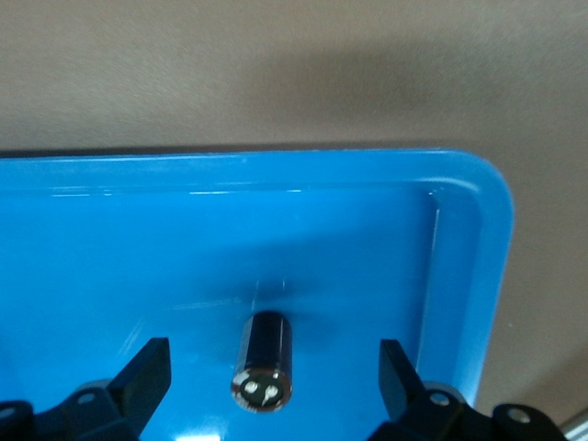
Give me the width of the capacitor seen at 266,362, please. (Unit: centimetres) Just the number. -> 2.8
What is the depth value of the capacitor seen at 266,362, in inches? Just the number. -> 6.9
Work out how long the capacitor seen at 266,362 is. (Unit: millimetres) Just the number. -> 53
